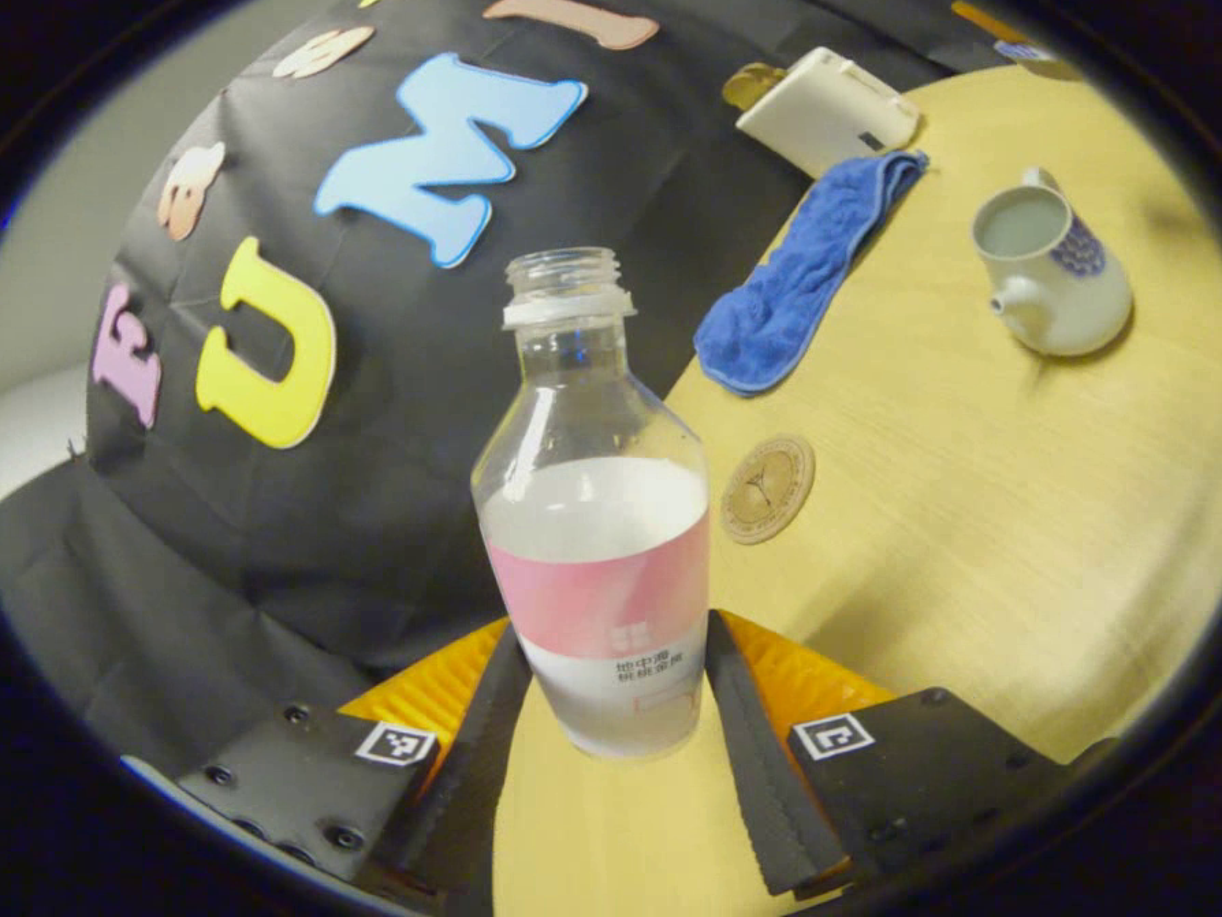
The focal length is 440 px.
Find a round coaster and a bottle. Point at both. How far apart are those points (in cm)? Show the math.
Round coaster: pixel (768, 488), depth ≈ 31.9 cm
Bottle: pixel (592, 491), depth ≈ 9.4 cm
Difference in the image plane ≈ 13.5 cm
Depth difference = 31.9 - 9.4 = 22.5 cm
Total distance = sqrt(difference in the image plane^2 + depth difference^2) = sqrt(13.5^2 + 22.5^2) = 26.2 cm
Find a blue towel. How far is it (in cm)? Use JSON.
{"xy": [762, 320], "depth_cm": 41.9}
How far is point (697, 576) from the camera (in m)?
0.107
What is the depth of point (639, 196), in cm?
51.2
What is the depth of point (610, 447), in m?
0.097
